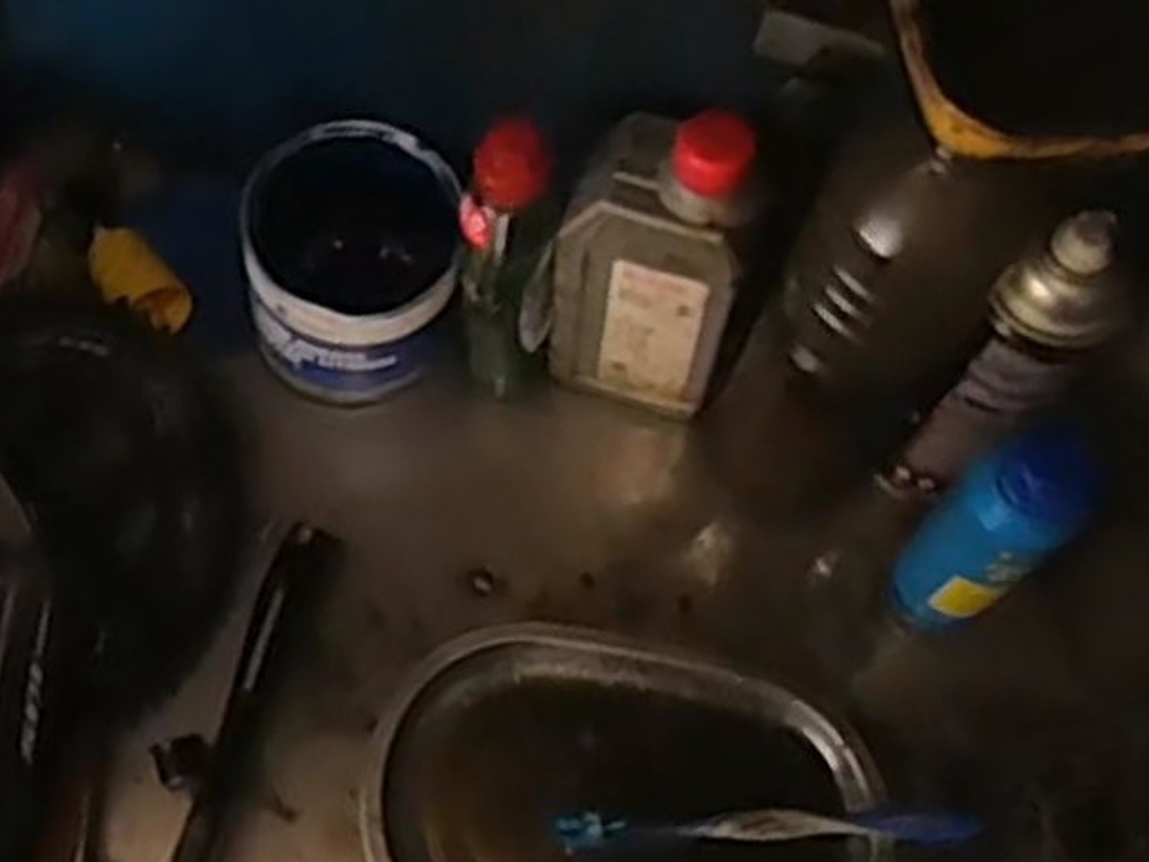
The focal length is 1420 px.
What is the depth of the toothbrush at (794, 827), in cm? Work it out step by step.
Opposite edges: (554, 833), (983, 827)
True span parallel to the image plane ~ 18.5 cm
Span in pixels = sqrt((983 - 554)**2 + (833 - 827)**2) = 429 px
Depth = focal length * true span / span in pixels = 1420 * 18.5 / 429 = 61.2 cm
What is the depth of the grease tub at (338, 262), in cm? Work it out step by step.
Opposite edges: (352, 118), (352, 405)
True span parallel to the image plane ~ 14.1 cm
Span in pixels = 405 - 118 = 287 px
Depth = focal length * true span / span in pixels = 1420 * 14.1 / 287 = 69.8 cm
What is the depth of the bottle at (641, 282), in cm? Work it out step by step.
Opposite edges: (715, 108), (627, 401)
True span parallel to the image plane ~ 13.8 cm
Span in pixels = sqrt((715 - 627)**2 + (401 - 108)**2) = 306 px
Depth = focal length * true span / span in pixels = 1420 * 13.8 / 306 = 64.0 cm
